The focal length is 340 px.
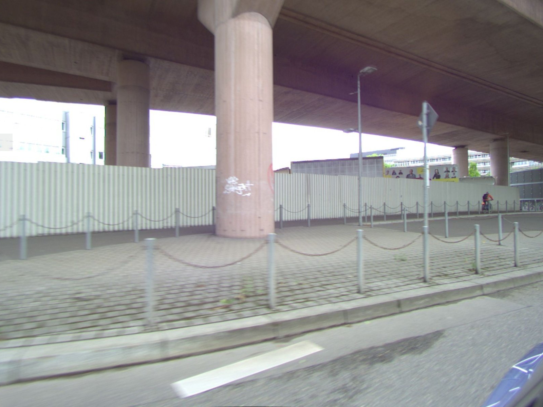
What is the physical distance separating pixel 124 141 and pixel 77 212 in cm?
872

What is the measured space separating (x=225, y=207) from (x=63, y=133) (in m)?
56.4

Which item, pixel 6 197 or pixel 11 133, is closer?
pixel 6 197

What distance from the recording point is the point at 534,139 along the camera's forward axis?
46485 mm

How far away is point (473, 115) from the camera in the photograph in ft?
128

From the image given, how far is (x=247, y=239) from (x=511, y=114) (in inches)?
1808

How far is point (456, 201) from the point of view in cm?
2952

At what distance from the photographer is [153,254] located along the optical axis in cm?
737

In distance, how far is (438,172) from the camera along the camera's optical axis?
3315 centimetres

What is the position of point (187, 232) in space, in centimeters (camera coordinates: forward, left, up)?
(1203, 306, -102)

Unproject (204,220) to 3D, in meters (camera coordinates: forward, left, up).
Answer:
(15.27, 3.09, -0.75)

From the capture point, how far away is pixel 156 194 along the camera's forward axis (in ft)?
46.0

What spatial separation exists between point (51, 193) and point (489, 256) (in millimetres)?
13524

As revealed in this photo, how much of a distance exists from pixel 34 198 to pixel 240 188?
24.3 ft

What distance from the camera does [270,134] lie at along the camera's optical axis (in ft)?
36.3

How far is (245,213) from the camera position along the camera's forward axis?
1056cm

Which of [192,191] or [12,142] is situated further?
[12,142]

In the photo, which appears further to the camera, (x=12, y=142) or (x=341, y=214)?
(x=12, y=142)

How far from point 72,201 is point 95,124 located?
53.3 m

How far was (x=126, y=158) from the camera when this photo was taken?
64.9ft

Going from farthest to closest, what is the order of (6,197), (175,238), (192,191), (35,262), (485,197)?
(485,197) → (192,191) → (6,197) → (175,238) → (35,262)

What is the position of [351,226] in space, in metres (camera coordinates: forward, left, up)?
(14.03, -3.25, -0.91)

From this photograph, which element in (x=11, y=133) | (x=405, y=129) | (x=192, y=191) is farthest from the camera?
(x=11, y=133)
